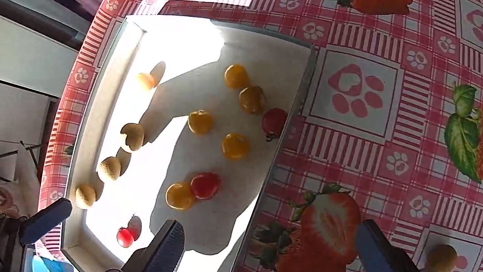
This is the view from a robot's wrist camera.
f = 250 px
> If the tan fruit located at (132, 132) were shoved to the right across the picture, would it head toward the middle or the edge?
the middle
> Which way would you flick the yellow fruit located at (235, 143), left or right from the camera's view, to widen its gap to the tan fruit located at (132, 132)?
right
